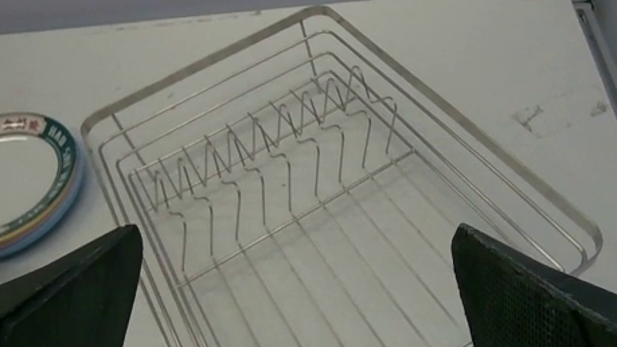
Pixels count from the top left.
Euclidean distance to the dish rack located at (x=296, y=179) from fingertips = 43.8cm.
